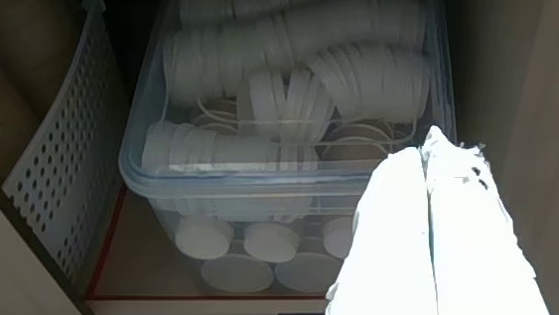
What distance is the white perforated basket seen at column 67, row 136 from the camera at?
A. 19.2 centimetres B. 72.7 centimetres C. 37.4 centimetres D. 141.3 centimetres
B
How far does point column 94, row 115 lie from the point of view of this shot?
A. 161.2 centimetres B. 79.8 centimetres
B
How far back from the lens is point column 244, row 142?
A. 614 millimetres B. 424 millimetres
A
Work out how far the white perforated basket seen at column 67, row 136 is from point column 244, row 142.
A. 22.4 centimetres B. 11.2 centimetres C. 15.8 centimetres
A
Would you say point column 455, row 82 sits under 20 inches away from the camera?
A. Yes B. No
B
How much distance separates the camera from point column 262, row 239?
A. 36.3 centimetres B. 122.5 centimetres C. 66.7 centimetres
C
